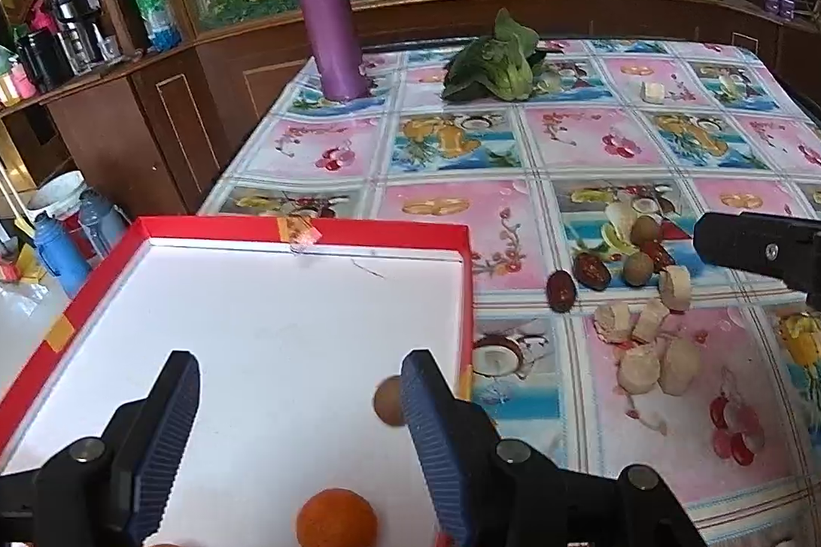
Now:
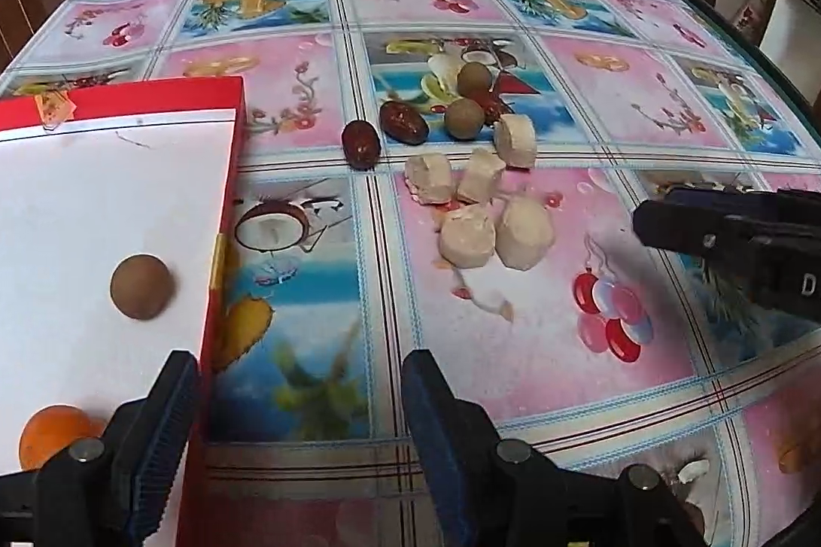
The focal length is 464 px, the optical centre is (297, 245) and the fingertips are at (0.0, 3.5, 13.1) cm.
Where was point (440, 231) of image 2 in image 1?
[619, 365]
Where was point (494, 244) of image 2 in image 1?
[658, 376]
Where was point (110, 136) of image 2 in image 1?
[346, 262]
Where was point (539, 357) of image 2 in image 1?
[683, 463]
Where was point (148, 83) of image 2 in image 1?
[383, 221]
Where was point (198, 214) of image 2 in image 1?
[436, 343]
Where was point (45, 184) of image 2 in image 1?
[288, 297]
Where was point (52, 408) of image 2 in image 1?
[331, 492]
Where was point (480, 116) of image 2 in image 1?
[650, 266]
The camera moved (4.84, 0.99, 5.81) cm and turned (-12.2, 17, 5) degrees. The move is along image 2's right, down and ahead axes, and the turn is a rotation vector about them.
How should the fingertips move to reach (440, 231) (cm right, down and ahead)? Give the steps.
Match in image 1: (619, 365)
Lens distortion: too large to triangulate
Depth by eye ≈ 19.9 cm
Right of the camera ≈ 6.3 cm
Down from the camera ≈ -0.6 cm
Offset = (right, down, depth) - fingertips = (6.3, -0.6, 19.9) - (0.0, 3.5, 13.1) = (6.3, -4.1, 6.8) cm
Between the fingers? no
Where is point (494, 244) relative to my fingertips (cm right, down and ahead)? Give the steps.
Match in image 1: (658, 376)
Lens distortion: too large to triangulate
Depth by eye ≈ 17.9 cm
Right of the camera ≈ 8.1 cm
Down from the camera ≈ 0.0 cm
Offset = (right, down, depth) - fingertips = (8.1, 0.0, 17.9) - (0.0, 3.5, 13.1) = (8.1, -3.5, 4.8) cm
Between the fingers? no
